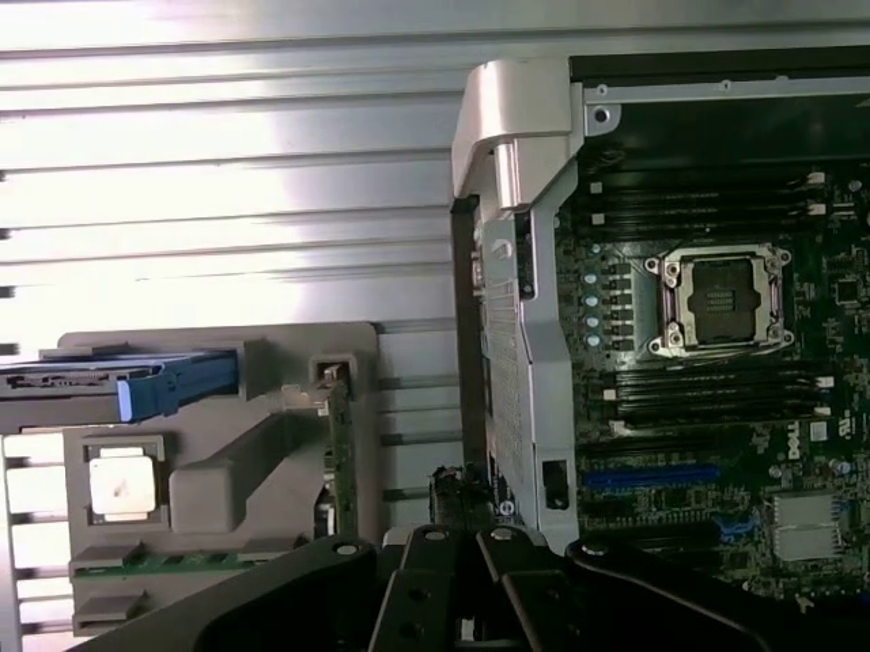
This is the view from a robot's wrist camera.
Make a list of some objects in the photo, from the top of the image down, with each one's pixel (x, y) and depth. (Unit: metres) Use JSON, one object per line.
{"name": "open computer chassis", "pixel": [672, 264], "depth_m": 0.356}
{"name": "green expansion card", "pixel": [715, 322], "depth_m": 0.362}

